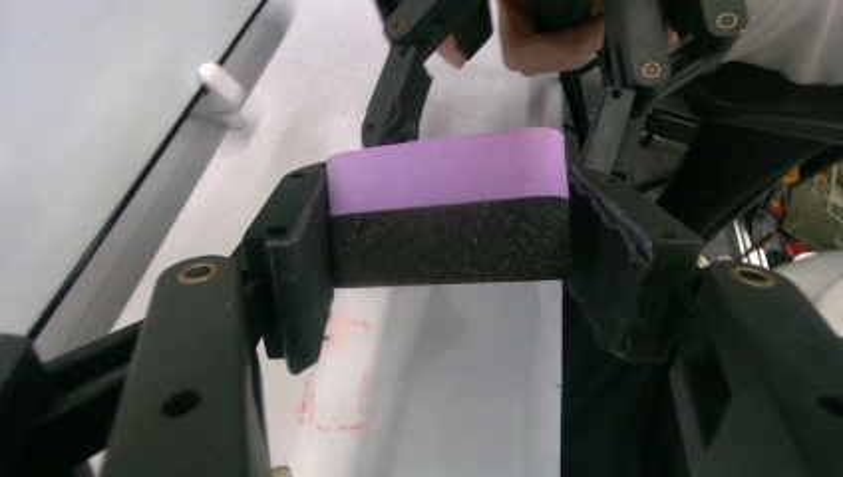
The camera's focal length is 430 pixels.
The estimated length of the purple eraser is 6 cm.
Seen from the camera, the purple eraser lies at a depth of 10 cm.
